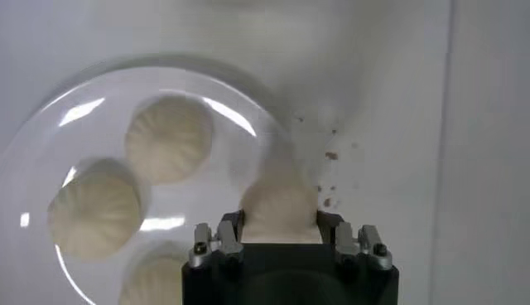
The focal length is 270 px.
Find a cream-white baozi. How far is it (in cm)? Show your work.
Pixel: (168, 137)
Edges: (131, 165), (208, 115)
Size in pixels = √((208 - 131)² + (165 - 115)²) = 92 px
Physical size ≈ 10.7 cm
Depth = focal length · physical size / size in pixels = 270 · 10.7 / 92 = 31.4 cm
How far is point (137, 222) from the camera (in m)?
0.318
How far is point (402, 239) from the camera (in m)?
0.394
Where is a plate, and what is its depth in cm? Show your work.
Pixel: (70, 136)
Edges: (45, 106), (176, 254)
Size in pixels = √((176 - 45)² + (254 - 106)²) = 198 px
Physical size ≈ 22.5 cm
Depth = focal length · physical size / size in pixels = 270 · 22.5 / 198 = 30.7 cm
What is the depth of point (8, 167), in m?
0.272
